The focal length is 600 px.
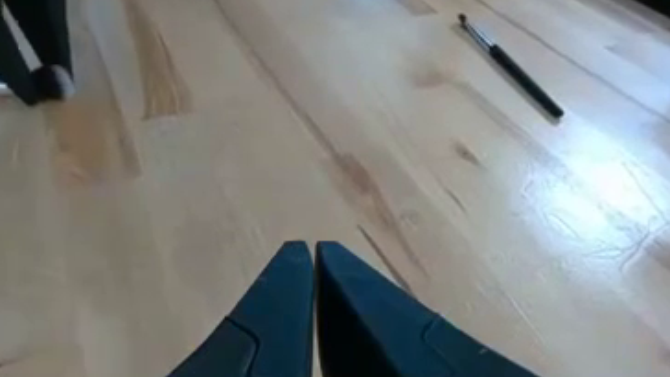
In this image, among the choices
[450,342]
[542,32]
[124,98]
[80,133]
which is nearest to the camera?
[450,342]

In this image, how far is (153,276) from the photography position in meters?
0.248

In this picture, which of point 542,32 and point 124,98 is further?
point 542,32

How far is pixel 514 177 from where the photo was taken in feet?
1.083

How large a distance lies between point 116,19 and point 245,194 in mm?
216

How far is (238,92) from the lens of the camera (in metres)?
0.363

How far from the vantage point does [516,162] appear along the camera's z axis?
13.41 inches

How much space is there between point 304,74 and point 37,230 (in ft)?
0.647

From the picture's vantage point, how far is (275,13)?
1.497 feet

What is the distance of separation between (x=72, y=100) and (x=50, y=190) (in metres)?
0.082

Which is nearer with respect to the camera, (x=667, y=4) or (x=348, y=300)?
(x=348, y=300)

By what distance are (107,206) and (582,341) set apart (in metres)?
0.214

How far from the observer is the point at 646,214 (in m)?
0.318

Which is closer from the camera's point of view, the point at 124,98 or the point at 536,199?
the point at 536,199

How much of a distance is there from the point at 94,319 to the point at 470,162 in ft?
0.687

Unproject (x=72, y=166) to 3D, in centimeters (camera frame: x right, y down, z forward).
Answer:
(-13.5, -1.1, 29.5)

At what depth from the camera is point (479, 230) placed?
0.295 m

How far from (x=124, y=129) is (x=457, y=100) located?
0.204 metres

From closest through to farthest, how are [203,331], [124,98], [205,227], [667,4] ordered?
[203,331], [205,227], [124,98], [667,4]

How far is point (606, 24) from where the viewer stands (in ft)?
1.623

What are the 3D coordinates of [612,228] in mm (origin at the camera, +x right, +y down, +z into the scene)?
(132, 19, 306)

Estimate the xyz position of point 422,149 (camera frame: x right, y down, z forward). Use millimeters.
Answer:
(47, -22, 340)

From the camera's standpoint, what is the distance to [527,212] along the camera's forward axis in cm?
30.9
